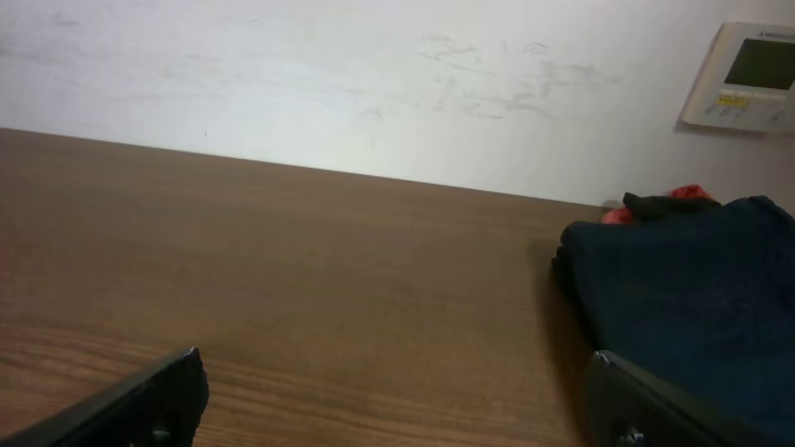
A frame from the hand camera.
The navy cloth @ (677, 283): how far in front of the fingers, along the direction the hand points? 23.8 cm.
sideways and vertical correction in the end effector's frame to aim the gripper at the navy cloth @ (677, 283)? Right 25.7 cm, down 13.1 cm.
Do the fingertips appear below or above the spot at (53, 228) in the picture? Below.
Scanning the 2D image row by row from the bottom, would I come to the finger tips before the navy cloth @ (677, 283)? Yes.
